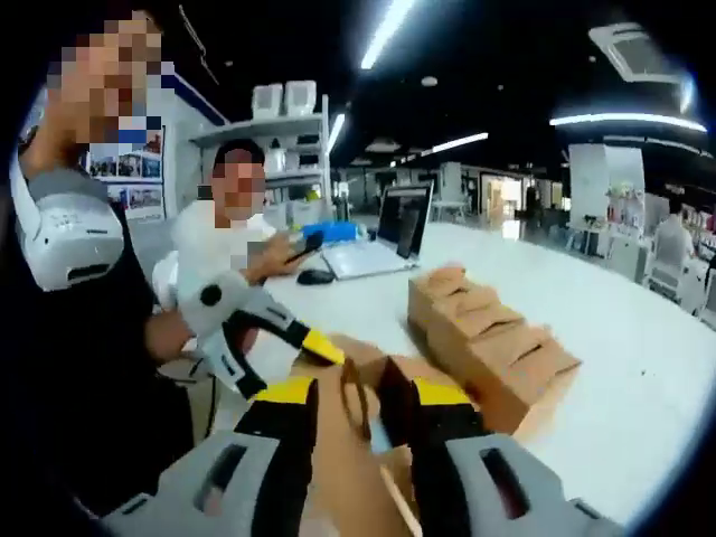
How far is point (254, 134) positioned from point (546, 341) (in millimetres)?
2784

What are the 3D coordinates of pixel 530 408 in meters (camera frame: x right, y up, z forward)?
(0.128, -0.106, 0.121)

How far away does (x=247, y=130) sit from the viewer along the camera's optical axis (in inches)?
73.98

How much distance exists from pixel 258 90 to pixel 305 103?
52.9 centimetres

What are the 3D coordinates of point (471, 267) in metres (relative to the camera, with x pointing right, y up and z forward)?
(0.333, 0.006, 0.667)

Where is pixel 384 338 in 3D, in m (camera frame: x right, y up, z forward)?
(0.035, -0.109, 0.365)

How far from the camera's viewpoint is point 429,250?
891 mm

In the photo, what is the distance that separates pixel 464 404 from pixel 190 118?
297.5 centimetres

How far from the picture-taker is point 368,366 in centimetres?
19.7

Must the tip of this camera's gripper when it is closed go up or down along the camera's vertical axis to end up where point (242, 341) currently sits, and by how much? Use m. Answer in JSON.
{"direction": "down", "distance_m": 0.026}

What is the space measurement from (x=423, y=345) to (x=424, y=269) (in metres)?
0.366

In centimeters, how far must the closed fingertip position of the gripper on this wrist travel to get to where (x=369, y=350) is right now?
9.0

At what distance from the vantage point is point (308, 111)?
188.0cm

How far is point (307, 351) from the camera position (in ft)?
0.686

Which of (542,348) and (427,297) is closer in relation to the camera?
(542,348)

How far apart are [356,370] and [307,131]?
2.652m

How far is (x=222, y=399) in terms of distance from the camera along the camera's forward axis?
0.230 metres

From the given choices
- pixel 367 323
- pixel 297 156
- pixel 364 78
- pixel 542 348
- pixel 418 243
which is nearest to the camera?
pixel 542 348

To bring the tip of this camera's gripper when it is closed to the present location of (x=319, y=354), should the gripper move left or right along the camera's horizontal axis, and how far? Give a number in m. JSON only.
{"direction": "left", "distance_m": 0.050}

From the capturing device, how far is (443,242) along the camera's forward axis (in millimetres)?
1006

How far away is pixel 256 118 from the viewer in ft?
5.819

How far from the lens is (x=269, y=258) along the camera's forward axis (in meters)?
0.682

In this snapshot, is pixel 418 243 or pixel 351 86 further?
pixel 351 86

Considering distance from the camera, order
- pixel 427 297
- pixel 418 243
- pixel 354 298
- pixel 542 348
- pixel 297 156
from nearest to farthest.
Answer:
pixel 542 348, pixel 427 297, pixel 354 298, pixel 418 243, pixel 297 156

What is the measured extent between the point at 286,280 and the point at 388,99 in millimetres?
3616

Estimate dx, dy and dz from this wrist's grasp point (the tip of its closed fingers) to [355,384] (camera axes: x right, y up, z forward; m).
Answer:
(-0.017, -0.038, 0.049)

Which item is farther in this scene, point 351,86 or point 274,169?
point 351,86
